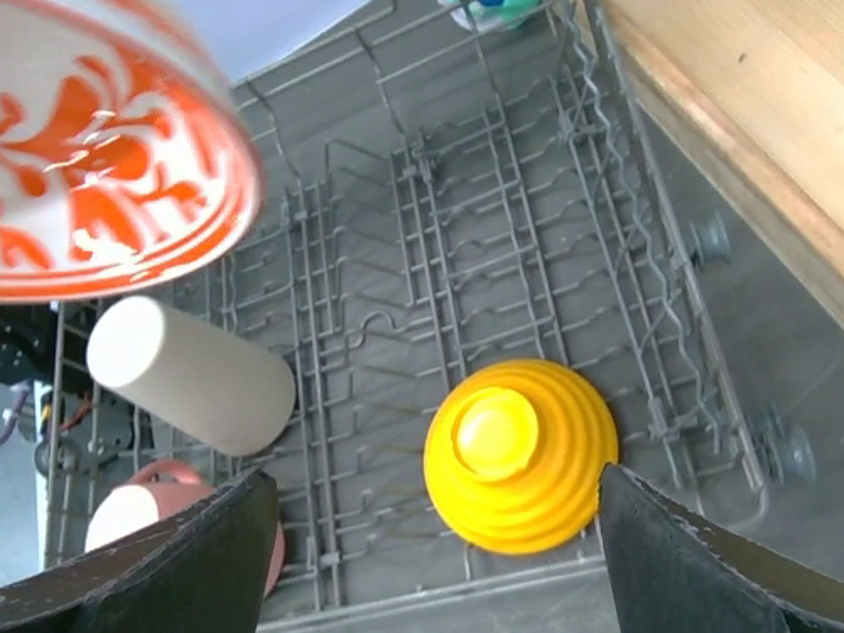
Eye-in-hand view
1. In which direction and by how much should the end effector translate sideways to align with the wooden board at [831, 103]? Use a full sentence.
The left/right displacement of the wooden board at [831, 103] relative to the tool tip is 9.8 in right.
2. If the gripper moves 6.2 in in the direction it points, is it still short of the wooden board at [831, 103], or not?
Yes.
